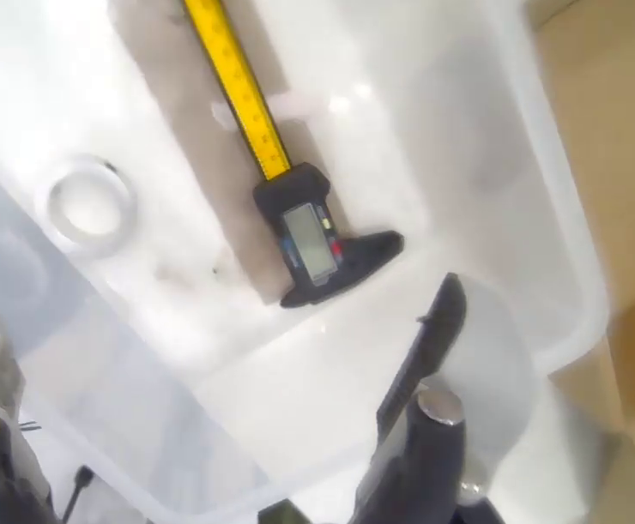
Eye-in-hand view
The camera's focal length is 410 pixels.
- How far does the digital caliper at [227, 70] lie from the point of view of this shot in cm? Leave out the unit.
= 18.3
- hey which is further back, pixel [463, 48] or pixel [126, 47]
= pixel [463, 48]
- Is the gap between the camera and pixel [32, 65] smaller than 7.8 centimetres? Reply YES or NO.
= NO
- How much distance separates the camera from pixel [426, 75] in cm? Leave out the unit.
= 21.6
